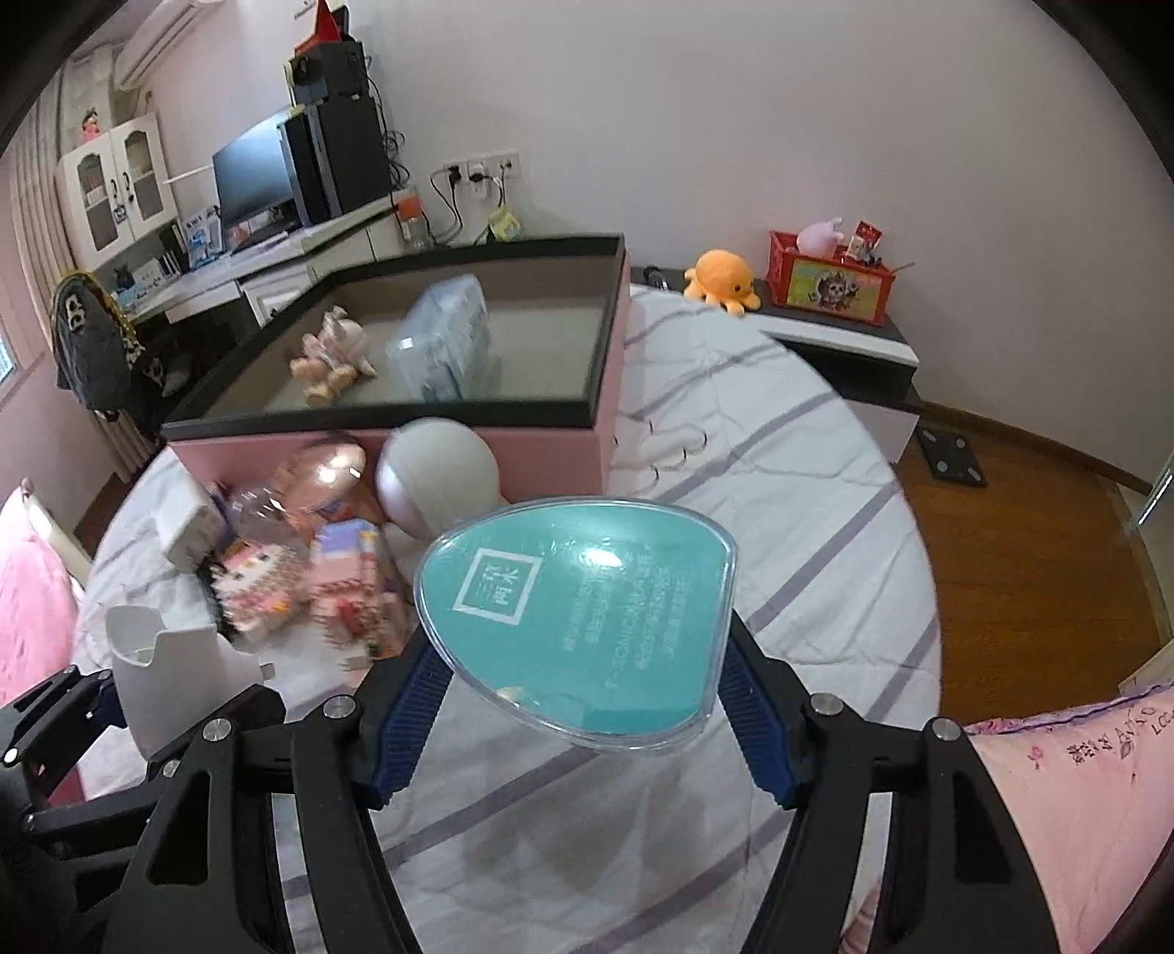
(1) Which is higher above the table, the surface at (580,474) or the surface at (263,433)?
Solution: The surface at (263,433) is higher.
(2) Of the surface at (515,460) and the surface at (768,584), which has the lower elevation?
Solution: The surface at (768,584) is lower.
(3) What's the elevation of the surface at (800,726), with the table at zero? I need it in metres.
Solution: Its height is 0.067 m.
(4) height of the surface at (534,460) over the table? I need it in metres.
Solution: Its height is 0.028 m.
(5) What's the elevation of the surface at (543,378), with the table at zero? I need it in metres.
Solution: It's 0.000 m up.
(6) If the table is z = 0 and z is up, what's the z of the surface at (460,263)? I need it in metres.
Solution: It's 0.041 m up.
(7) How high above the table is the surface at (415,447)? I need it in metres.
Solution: It's 0.058 m up.
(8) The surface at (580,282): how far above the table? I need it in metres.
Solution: Its height is 0.018 m.
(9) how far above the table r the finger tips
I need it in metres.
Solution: The tips are 0.027 m up.
